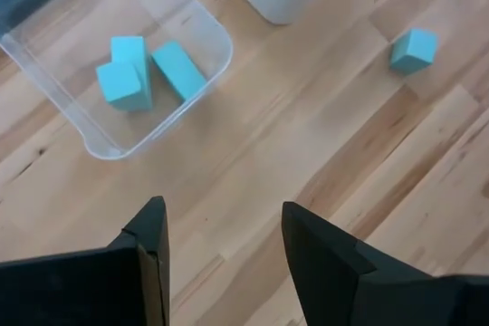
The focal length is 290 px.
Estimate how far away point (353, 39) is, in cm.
32.6
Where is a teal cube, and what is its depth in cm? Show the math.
Location: (412, 50)
Edges: (409, 74), (417, 28)
Span in the image = √((417 − 409)² + (74 − 28)²) = 47 px
Physical span ≈ 4.7 cm
Distance from the camera = focal length × physical span ÷ span in the image = 290 × 4.7 ÷ 47 = 29.0 cm
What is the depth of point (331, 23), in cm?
32.5
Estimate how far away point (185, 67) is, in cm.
28.6
